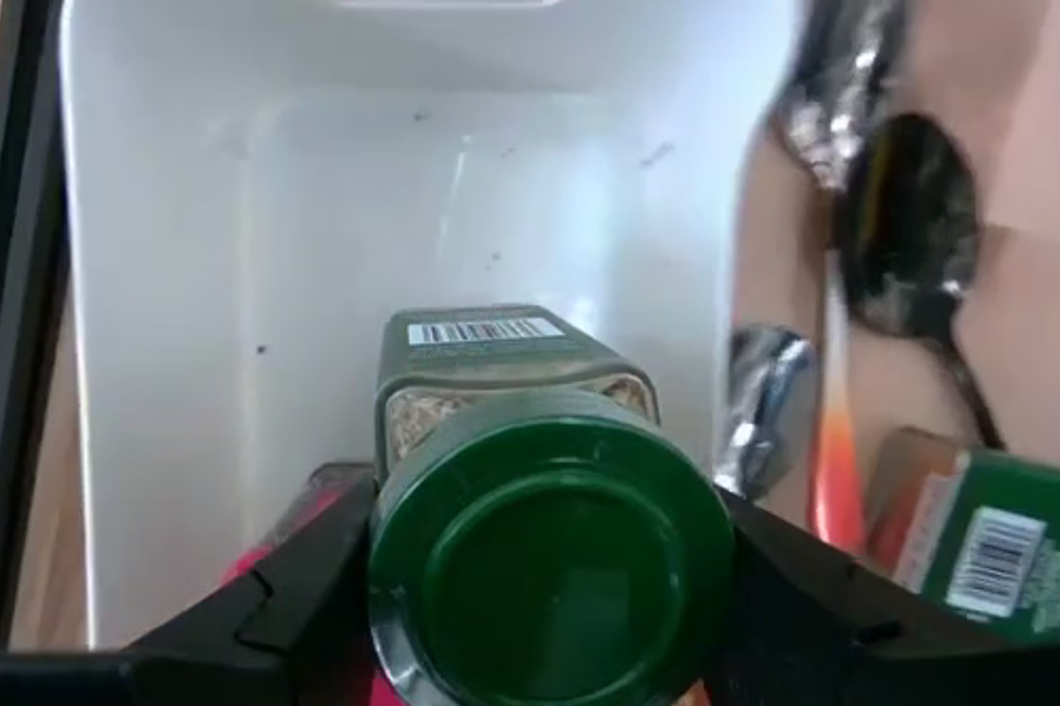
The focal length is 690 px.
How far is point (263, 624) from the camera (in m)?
0.064
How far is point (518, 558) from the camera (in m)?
0.080
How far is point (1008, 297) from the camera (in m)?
0.214
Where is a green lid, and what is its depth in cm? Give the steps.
Pixel: (550, 562)
Opposite edges: (426, 670), (685, 457)
Span in pixels = sqrt((685 - 426)^2 + (670 - 457)^2) = 335 px
Real span: about 4.0 cm
Distance = focal length * real span / span in pixels = 690 * 4.0 / 335 = 8.2 cm
